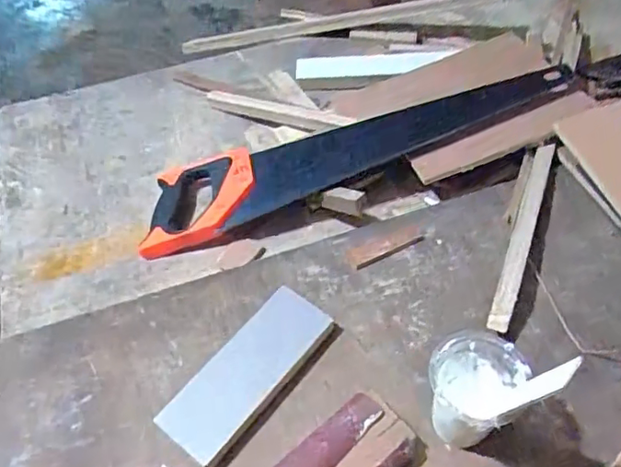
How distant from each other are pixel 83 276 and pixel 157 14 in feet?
6.561

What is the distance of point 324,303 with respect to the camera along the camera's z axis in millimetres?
574

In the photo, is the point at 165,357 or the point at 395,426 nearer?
the point at 395,426

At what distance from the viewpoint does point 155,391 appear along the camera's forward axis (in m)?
0.527

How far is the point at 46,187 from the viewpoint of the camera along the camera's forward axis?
2.582 feet

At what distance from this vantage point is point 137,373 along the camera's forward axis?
21.19 inches

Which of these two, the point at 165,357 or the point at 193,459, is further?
the point at 165,357

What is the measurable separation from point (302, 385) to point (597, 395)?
0.256 meters

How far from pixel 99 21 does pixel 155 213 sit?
187.9 centimetres

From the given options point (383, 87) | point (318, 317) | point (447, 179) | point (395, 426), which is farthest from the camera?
point (383, 87)

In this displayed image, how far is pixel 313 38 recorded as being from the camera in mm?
906

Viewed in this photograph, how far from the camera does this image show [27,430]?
51.3 cm

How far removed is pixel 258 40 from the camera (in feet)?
3.044

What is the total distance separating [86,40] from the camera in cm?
241.2

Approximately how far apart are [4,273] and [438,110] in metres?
0.542

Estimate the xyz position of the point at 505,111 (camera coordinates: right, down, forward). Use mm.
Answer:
(223, -139, 668)

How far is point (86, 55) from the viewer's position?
2414 mm

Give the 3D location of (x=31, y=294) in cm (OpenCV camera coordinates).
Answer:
(-32.1, 7.0, 67.1)

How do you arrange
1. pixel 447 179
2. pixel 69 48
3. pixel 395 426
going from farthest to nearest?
1. pixel 69 48
2. pixel 447 179
3. pixel 395 426

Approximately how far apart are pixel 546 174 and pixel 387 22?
1.160ft

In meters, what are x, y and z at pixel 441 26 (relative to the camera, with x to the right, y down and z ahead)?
(0.198, -0.313, 0.883)

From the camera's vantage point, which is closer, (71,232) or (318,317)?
(318,317)

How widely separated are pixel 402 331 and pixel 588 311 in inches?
7.05
